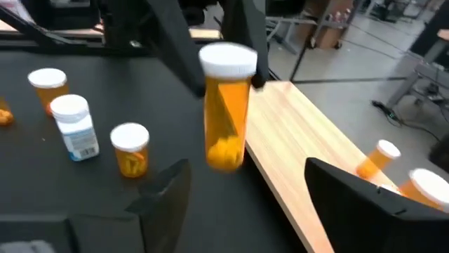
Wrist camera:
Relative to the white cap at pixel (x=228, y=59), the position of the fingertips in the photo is lower.
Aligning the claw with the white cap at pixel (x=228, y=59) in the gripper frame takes 0.9 centimeters left and 4.9 centimeters up.
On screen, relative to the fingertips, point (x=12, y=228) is lower.
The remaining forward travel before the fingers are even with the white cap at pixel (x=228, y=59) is 0.5 centimeters.
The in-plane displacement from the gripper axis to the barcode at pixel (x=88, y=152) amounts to 20.6 centimeters left and 9.0 centimeters down.
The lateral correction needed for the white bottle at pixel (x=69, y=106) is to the left.
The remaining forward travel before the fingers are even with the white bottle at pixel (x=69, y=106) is 17.9 centimeters.
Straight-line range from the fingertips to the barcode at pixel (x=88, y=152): 29.6 centimeters.
